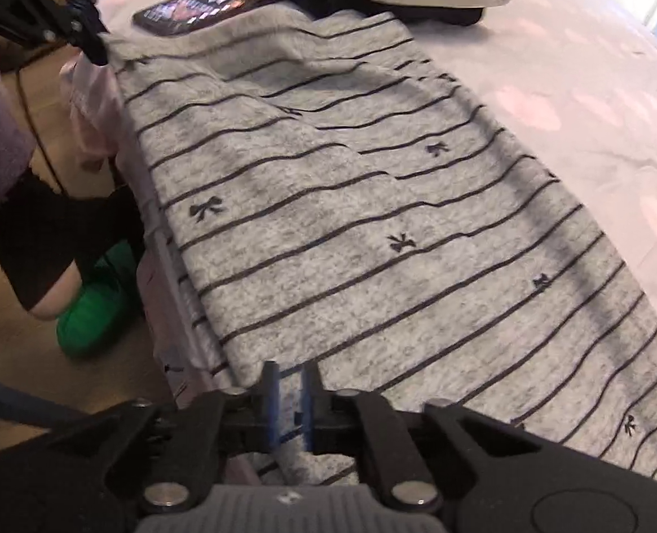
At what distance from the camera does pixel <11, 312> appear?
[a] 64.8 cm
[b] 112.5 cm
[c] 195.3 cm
[a]

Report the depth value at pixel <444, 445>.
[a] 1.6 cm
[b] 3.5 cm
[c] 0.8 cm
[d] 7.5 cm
[d]

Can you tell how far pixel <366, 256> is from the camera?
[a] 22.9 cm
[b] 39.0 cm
[a]

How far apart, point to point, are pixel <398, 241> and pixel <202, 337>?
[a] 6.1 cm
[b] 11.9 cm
[b]

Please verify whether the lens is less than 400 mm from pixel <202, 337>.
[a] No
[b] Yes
[b]

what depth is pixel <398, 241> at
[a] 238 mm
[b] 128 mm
[a]

